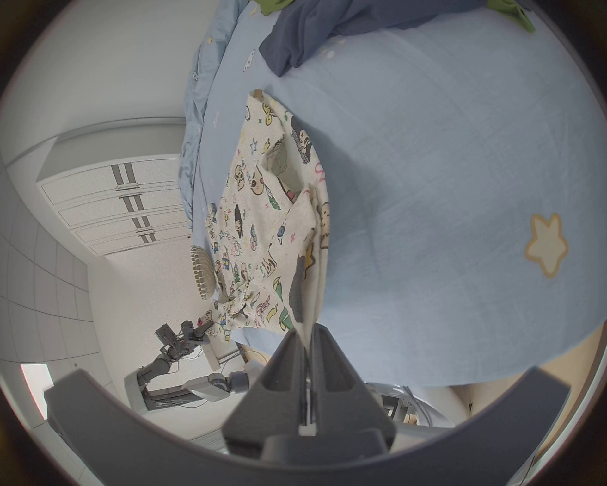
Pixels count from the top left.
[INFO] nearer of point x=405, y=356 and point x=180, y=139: point x=405, y=356
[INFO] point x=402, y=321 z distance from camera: 111 mm
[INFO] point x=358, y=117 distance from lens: 108 mm
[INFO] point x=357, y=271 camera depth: 139 mm
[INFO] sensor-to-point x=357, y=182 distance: 124 mm
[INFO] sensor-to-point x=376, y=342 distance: 133 mm
